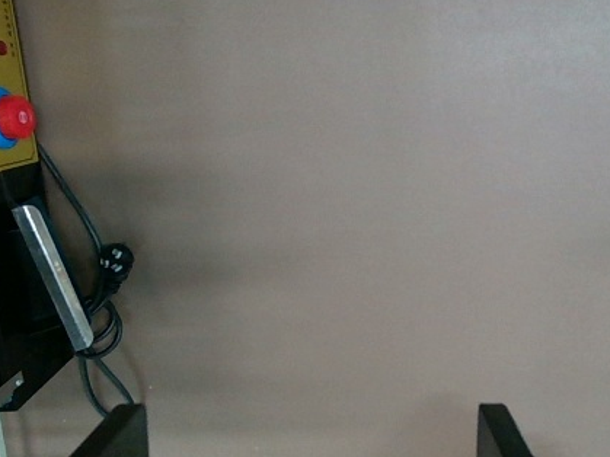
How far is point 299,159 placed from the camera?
0.587m

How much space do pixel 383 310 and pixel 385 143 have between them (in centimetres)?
18.5

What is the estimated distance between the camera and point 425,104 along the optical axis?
0.558m

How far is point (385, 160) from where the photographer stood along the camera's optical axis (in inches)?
22.73

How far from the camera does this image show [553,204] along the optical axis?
1.868ft

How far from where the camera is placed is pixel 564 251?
22.93 inches

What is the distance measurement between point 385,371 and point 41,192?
0.411 m

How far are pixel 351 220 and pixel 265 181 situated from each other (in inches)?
3.89

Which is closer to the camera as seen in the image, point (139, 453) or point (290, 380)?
point (139, 453)

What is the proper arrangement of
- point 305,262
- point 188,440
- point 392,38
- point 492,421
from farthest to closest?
point 188,440 > point 305,262 > point 392,38 > point 492,421

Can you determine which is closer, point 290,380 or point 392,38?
point 392,38

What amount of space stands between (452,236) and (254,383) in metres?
0.280

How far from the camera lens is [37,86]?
0.591 metres

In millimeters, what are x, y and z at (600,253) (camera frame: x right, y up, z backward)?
(320, -28, -579)

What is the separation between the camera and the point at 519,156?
561mm

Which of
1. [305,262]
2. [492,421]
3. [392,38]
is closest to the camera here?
[492,421]

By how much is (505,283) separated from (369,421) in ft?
0.745

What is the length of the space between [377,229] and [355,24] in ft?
0.690

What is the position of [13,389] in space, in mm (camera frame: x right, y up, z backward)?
(-256, -142, -538)

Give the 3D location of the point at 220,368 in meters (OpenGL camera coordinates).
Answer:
(-0.093, -0.159, -0.660)

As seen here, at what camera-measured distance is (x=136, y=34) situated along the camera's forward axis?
572 millimetres

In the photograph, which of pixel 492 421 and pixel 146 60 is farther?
pixel 146 60

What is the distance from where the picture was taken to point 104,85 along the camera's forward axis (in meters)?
0.587
